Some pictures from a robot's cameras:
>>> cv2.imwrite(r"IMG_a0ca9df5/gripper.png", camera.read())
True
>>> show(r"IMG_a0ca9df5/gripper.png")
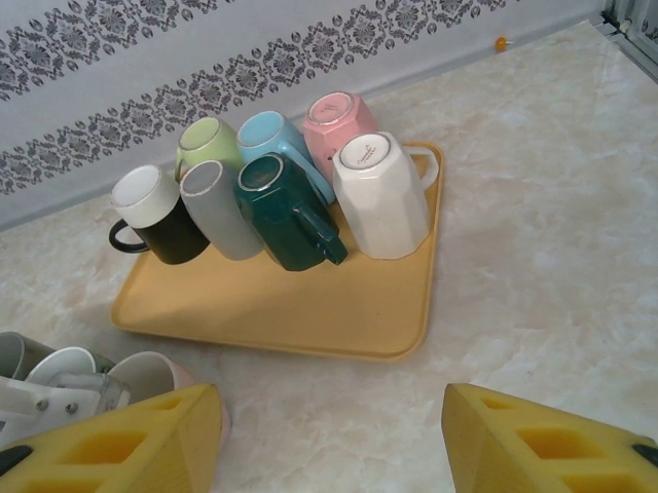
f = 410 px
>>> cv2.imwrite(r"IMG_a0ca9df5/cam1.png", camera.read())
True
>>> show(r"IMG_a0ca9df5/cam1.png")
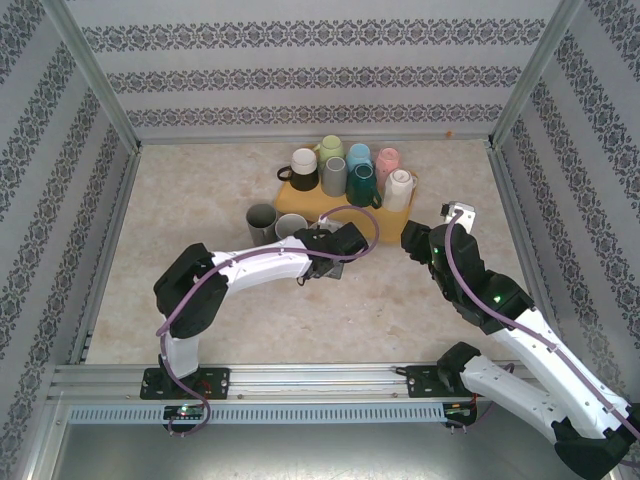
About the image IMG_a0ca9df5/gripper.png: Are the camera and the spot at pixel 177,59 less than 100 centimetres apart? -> Yep
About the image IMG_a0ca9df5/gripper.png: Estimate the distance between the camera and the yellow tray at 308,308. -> 41.2 centimetres or so.
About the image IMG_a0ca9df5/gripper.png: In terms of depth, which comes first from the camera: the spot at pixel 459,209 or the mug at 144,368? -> That's the mug at 144,368.
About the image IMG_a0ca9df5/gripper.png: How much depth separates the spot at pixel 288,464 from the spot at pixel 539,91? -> The spot at pixel 539,91 is farther by 14.4 centimetres.
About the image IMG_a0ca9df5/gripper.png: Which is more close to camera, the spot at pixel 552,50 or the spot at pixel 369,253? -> The spot at pixel 369,253 is closer to the camera.
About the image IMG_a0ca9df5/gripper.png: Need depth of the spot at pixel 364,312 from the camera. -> The spot at pixel 364,312 sits about 38.8 centimetres away.
